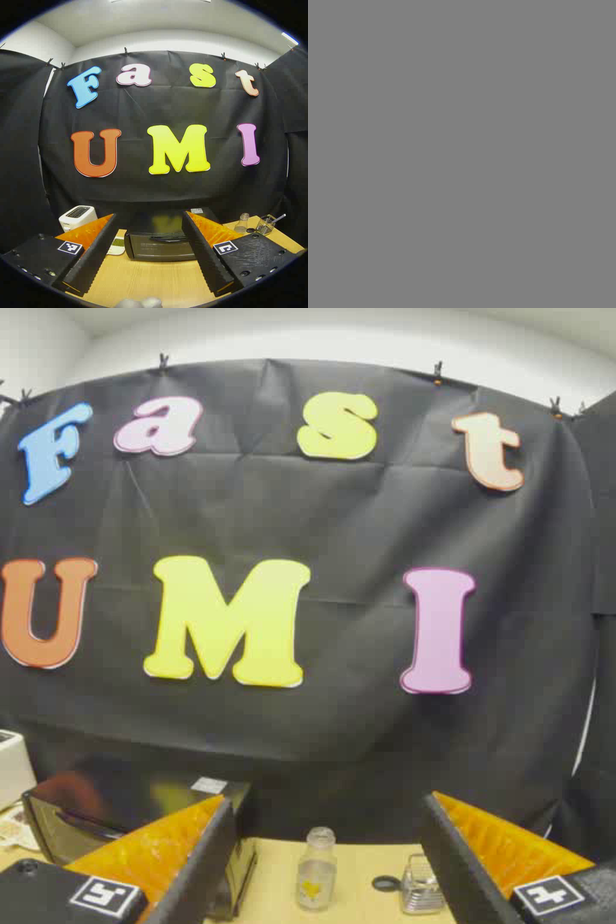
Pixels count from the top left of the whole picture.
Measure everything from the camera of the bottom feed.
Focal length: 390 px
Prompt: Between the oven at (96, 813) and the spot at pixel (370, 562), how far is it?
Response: 72.8 cm

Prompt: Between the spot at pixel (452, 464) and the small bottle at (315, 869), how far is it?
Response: 99.2 cm

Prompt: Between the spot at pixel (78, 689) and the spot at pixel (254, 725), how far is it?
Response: 40.8 cm

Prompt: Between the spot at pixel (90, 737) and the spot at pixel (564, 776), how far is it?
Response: 112.8 cm

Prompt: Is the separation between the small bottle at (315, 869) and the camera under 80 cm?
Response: yes

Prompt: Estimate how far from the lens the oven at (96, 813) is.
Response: 39.2 cm

